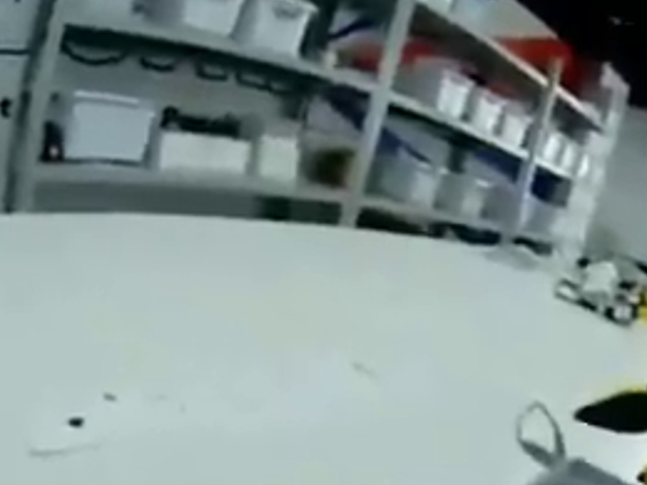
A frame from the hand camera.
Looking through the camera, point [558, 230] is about 4.42 meters away.
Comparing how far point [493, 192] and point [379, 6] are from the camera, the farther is point [493, 192].
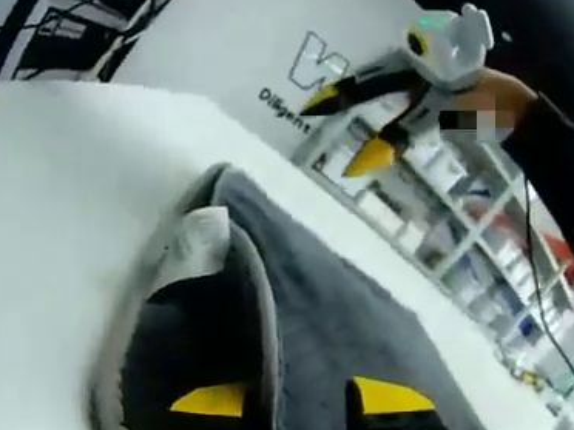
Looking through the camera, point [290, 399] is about 0.13 meters away.
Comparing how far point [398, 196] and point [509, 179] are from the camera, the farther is point [398, 196].
